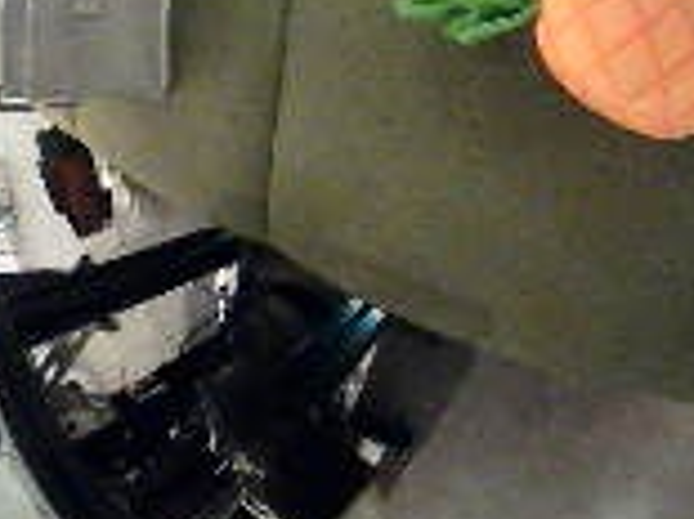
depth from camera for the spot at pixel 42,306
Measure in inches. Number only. 10.9
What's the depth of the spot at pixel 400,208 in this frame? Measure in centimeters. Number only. 25.9
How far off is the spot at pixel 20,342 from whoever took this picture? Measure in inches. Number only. 10.4
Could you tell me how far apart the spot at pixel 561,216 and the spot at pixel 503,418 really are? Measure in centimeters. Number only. 79.6
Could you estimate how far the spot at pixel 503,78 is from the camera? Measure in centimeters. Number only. 18.8
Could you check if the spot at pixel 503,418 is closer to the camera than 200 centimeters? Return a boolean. true
